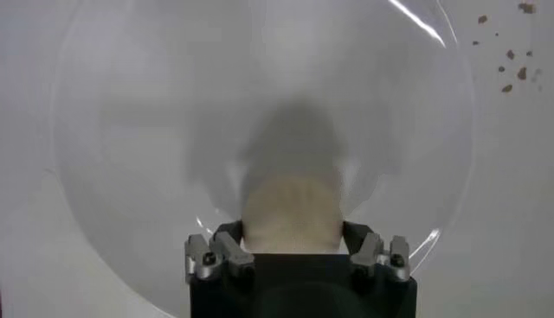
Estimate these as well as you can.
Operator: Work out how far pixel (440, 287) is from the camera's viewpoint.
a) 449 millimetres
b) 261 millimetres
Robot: b
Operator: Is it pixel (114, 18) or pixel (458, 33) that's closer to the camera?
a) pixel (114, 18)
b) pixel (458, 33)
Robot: a
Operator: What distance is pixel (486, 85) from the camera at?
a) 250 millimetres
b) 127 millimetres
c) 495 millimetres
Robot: a
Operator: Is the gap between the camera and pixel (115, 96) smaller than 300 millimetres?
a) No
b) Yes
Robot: b
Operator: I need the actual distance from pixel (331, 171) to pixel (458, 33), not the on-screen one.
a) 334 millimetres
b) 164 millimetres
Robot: b
